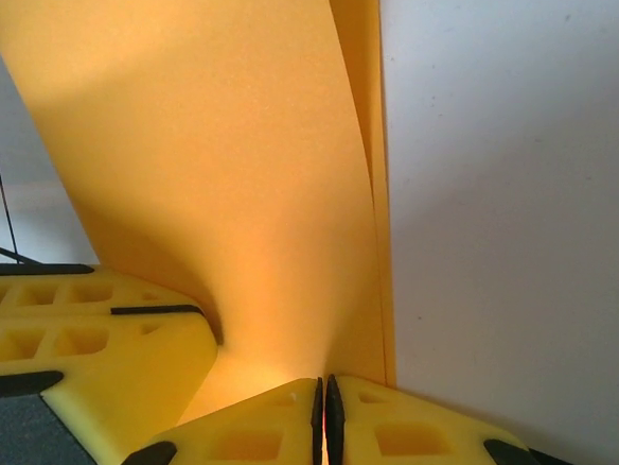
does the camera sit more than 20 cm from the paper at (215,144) No.
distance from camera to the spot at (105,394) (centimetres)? 8.6 cm.
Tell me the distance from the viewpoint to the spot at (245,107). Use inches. 3.3 in.
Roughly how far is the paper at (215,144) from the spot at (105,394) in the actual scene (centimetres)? 5.7 cm.
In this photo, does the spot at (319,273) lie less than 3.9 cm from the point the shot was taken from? No.
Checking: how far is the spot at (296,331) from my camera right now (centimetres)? 9.3 cm.
